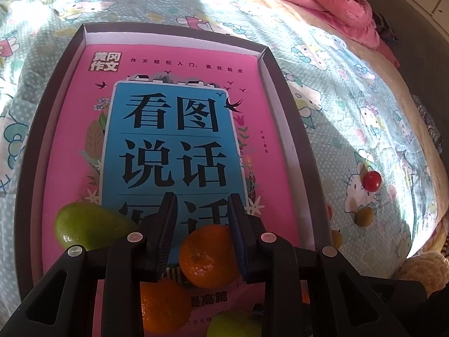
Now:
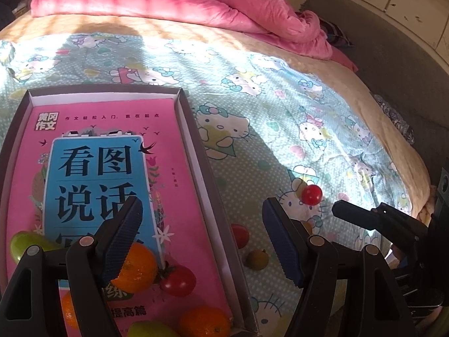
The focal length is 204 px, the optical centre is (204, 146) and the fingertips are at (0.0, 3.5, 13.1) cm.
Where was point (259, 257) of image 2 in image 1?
[337, 236]
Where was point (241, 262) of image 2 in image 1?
[332, 242]
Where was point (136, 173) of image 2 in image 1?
[224, 132]
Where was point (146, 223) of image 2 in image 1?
[237, 193]
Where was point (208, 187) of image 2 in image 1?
[302, 158]
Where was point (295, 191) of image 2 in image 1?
[359, 175]
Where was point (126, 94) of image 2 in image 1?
[205, 43]
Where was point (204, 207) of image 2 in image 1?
[293, 180]
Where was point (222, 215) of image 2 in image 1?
[318, 190]
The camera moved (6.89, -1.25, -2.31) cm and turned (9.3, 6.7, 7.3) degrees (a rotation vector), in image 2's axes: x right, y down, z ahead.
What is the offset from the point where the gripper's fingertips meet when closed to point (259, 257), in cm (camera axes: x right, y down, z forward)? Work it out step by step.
Same point in image 1: (337, 236)
Lens distortion: too large to triangulate
Estimated depth ≈ 17.8 cm
Right of the camera ≈ 5.5 cm
Down from the camera ≈ 11.2 cm
Offset = (right, down, depth) - fingertips = (5.5, 11.2, 17.8) - (0.0, 3.5, 13.1) = (5.5, 7.7, 4.7) cm
Between the fingers? no
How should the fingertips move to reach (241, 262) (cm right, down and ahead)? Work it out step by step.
Same point in image 1: (332, 242)
Lens distortion: too large to triangulate
Estimated depth ≈ 15.3 cm
Right of the camera ≈ 3.2 cm
Down from the camera ≈ 10.0 cm
Offset = (right, down, depth) - fingertips = (3.2, 10.0, 15.3) - (0.0, 3.5, 13.1) = (3.2, 6.5, 2.2) cm
Between the fingers? no
